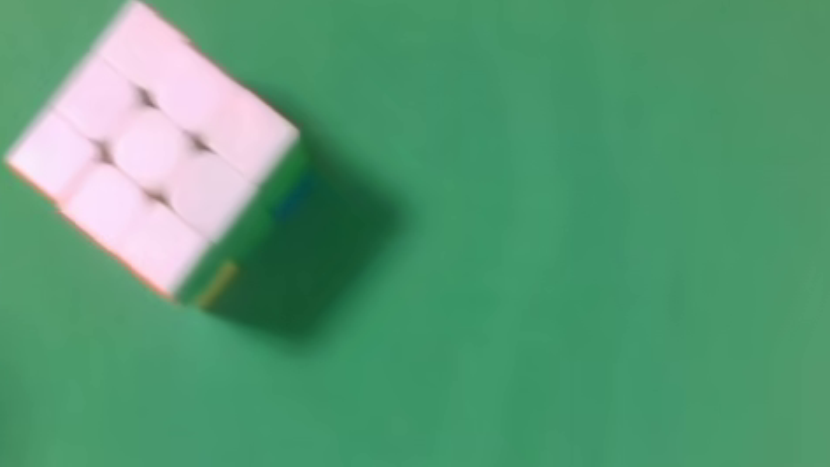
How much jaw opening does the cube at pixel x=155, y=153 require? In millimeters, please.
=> 74
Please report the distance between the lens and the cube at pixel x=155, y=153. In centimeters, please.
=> 28.8
